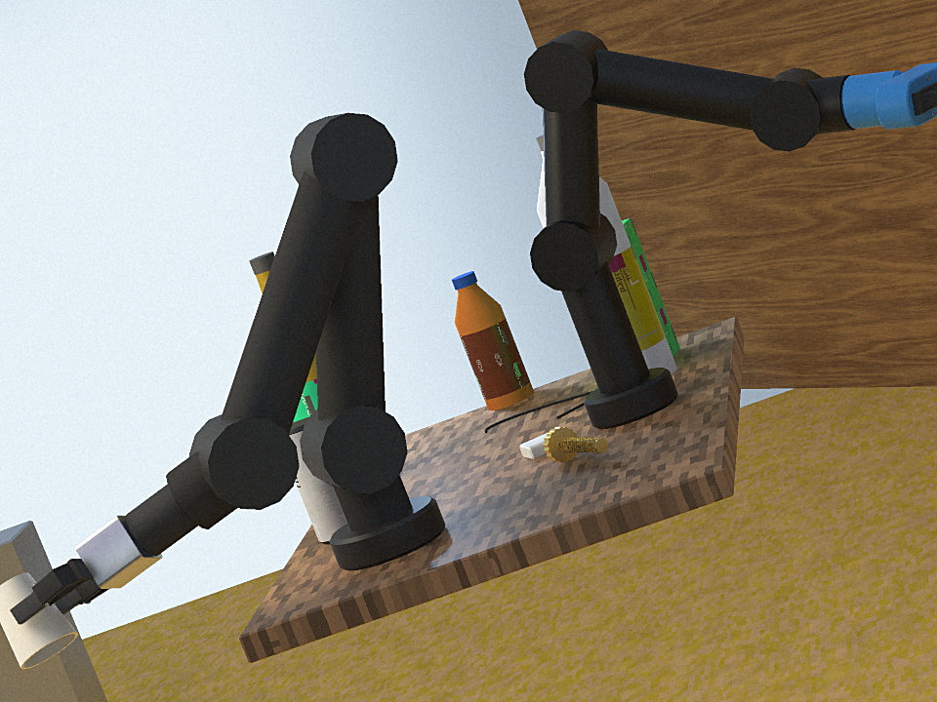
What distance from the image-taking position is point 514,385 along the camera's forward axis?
3.569 metres

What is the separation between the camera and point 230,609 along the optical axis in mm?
7882

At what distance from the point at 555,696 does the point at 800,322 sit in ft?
7.161

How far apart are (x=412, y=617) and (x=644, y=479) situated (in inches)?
163.73

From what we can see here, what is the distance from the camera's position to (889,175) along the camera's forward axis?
7.071 metres

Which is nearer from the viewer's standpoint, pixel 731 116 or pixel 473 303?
pixel 731 116

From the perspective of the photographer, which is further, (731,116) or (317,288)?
(731,116)

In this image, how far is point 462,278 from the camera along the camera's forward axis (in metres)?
3.562

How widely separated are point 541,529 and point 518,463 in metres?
0.375

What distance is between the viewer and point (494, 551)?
2820 mm

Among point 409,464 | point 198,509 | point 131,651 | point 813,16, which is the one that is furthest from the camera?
point 131,651

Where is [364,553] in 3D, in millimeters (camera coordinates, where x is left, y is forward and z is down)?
(106, 2940, 206)

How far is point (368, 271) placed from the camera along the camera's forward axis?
294.4 centimetres

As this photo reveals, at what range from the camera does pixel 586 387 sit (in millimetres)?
3493

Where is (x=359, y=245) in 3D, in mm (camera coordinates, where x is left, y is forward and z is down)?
(111, 2938, -108)

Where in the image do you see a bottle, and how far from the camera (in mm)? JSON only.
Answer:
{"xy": [489, 345], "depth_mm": 3559}

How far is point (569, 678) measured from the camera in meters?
5.922

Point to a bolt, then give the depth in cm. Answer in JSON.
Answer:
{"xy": [569, 445], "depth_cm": 306.2}

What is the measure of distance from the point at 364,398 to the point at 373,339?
61 mm
